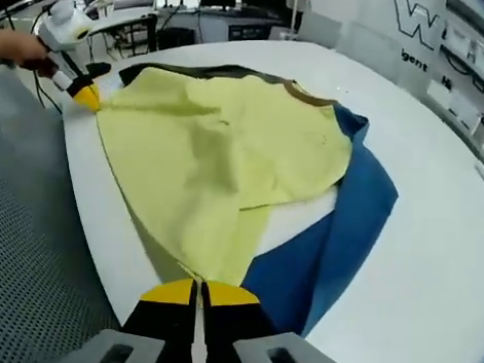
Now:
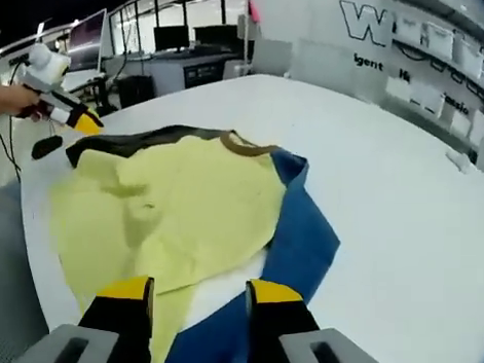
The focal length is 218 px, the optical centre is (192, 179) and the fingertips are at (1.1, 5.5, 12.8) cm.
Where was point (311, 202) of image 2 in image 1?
[372, 156]
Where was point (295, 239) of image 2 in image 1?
[362, 183]
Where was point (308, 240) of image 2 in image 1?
[373, 187]
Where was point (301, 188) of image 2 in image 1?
[361, 143]
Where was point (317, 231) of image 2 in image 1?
[380, 182]
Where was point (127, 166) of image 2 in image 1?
[196, 86]
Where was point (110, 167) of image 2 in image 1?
[177, 85]
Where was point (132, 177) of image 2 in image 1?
[201, 97]
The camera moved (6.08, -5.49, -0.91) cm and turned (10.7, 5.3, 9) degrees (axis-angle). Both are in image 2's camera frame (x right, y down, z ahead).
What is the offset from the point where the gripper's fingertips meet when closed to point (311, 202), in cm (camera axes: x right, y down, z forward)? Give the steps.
In image 1: (372, 156)
Lens distortion: too large to triangulate
Depth by eye ≈ 25.5 cm
Right of the camera ≈ 15.6 cm
Down from the camera ≈ 2.9 cm
From the fingertips = (right, down, depth) - fingertips = (15.6, 2.9, 25.5) - (1.1, 5.5, 12.8) = (14.5, -2.6, 12.7) cm
Between the fingers? no
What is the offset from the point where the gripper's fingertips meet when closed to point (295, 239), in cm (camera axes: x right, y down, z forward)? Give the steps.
In image 1: (362, 183)
Lens distortion: too large to triangulate
Depth by eye ≈ 22.0 cm
Right of the camera ≈ 11.5 cm
Down from the camera ≈ 6.7 cm
From the fingertips = (right, down, depth) - fingertips = (11.5, 6.7, 22.0) - (1.1, 5.5, 12.8) = (10.4, 1.2, 9.2) cm
Between the fingers? no
